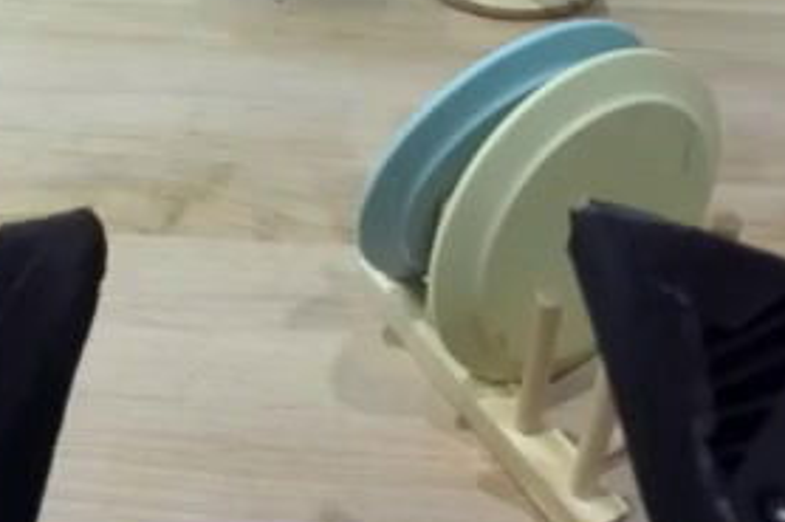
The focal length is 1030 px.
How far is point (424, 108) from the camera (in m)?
0.297
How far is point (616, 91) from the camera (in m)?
0.289
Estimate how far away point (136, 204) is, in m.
0.420
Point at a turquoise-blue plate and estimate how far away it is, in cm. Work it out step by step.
Pixel: (436, 145)
Edges: (361, 255), (582, 20)
Apparent size = √((582 - 361)² + (255 - 20)²) = 323 px
Real size ≈ 10.0 cm
Distance from the camera = focal length × real size / apparent size = 1030 × 10.0 / 323 = 31.9 cm
